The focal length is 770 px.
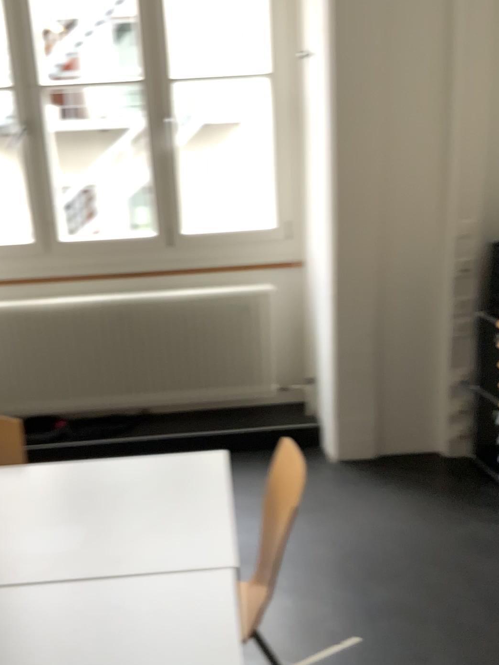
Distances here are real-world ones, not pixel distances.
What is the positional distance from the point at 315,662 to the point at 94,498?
958mm

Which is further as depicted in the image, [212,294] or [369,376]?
[212,294]

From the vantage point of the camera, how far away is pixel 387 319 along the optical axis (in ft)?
12.0

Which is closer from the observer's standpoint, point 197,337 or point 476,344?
point 476,344

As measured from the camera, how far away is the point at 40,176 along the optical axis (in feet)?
12.4

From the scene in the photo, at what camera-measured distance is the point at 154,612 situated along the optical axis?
1.42 metres

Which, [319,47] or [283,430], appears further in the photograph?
[283,430]

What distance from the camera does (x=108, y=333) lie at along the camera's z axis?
3.94m

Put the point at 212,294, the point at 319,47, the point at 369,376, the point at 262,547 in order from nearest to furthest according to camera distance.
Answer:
the point at 262,547 → the point at 319,47 → the point at 369,376 → the point at 212,294

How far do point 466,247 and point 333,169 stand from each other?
731 mm

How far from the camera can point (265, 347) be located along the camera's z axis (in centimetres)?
407

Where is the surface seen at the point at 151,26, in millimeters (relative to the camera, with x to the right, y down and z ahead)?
(-469, -1459, 3738)

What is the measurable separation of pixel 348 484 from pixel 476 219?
1349mm

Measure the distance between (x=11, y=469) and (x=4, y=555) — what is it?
487mm

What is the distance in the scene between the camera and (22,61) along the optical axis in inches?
145

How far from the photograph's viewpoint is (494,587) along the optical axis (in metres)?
2.69

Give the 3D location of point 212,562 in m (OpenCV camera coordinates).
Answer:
(-0.08, 0.48, 1.59)

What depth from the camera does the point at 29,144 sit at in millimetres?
3758

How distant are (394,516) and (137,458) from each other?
1.51 m

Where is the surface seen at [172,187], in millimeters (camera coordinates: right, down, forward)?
(-387, -731, 3910)

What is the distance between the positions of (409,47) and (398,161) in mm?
470

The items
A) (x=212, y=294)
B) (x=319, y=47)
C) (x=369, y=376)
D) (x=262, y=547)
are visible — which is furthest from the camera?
(x=212, y=294)

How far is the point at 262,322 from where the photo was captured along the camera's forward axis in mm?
4049
